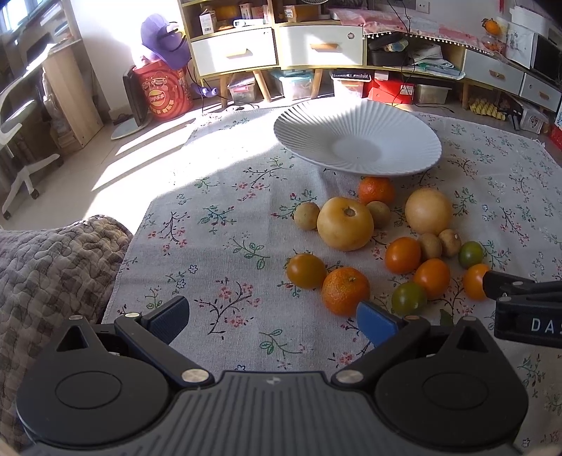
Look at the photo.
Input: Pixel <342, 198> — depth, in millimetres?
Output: around 220 mm
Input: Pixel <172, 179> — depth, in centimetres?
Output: around 31.6 cm
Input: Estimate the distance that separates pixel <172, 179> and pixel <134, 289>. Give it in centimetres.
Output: around 15.9 cm
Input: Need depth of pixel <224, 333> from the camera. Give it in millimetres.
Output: around 190 mm
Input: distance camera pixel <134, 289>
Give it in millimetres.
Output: around 218 mm
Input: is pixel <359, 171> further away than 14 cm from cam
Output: yes
